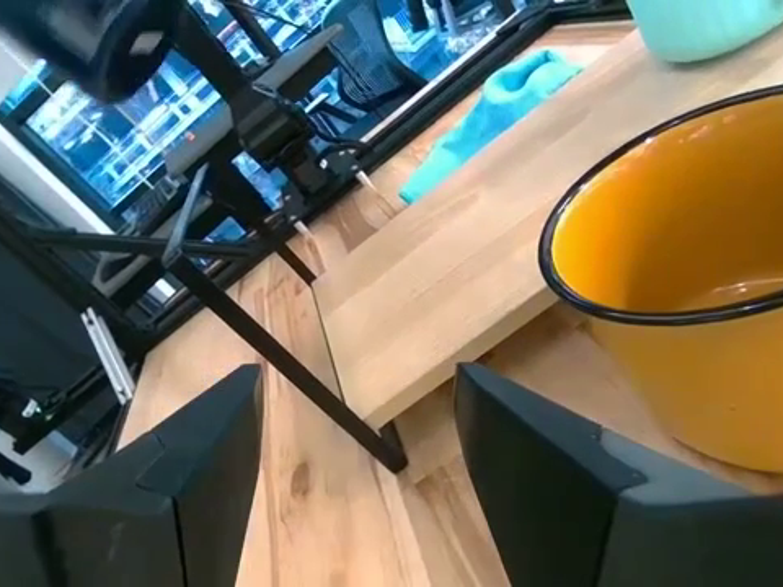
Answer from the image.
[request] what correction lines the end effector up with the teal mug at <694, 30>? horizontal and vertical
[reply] right: 8 inches / up: 4 inches
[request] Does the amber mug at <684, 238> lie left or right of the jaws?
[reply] right
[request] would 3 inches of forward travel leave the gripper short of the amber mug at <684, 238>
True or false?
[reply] true
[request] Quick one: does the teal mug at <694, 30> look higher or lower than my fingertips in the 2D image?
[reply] higher
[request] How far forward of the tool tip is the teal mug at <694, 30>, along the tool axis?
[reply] 9 inches
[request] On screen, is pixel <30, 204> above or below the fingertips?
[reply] above
